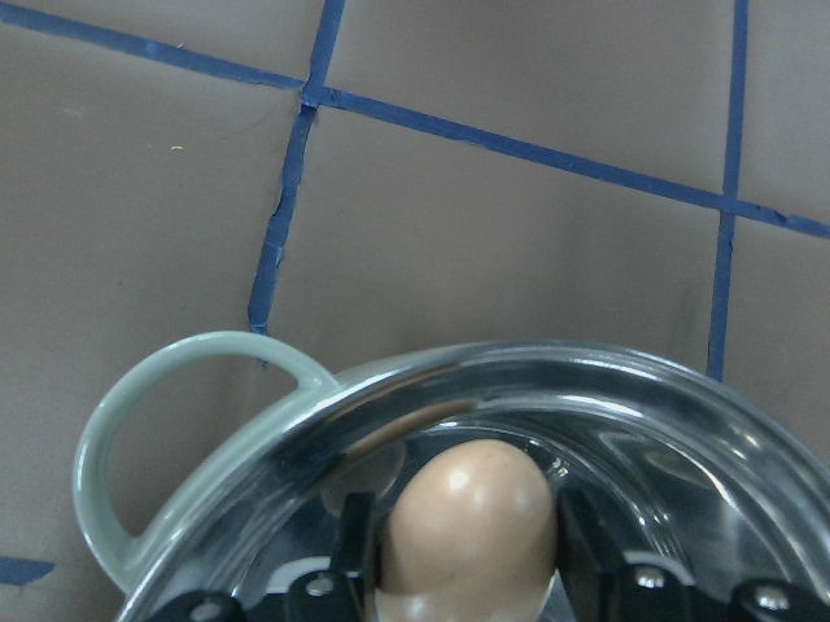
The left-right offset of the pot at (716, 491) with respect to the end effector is 9 centimeters right.
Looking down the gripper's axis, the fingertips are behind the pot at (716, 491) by 4 centimeters.
